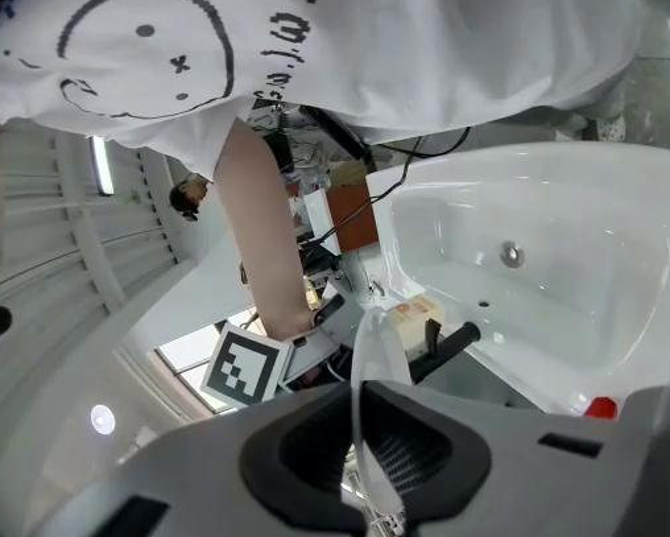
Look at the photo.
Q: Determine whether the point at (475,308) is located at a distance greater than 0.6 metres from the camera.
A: No
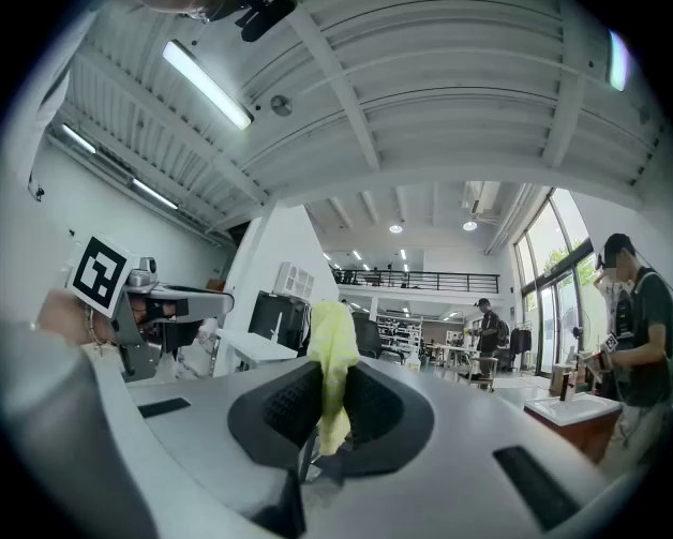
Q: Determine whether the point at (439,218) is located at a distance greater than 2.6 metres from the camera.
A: Yes
